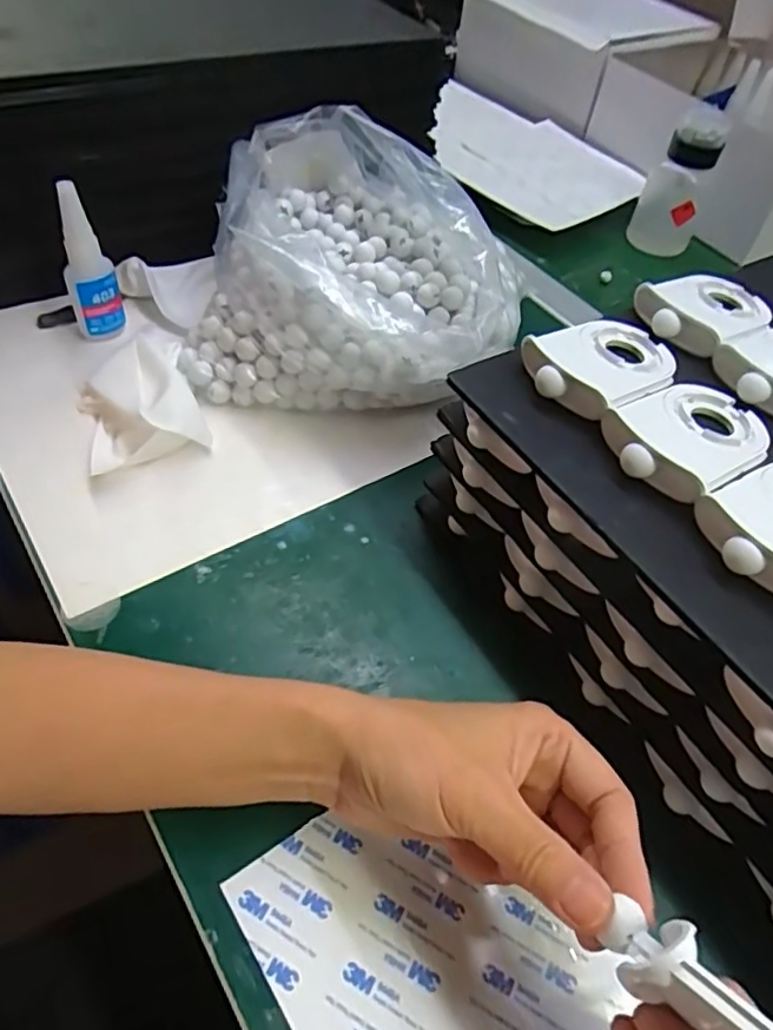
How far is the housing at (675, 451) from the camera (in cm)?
31.4
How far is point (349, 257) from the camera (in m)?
0.426
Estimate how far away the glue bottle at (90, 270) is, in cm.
45.1
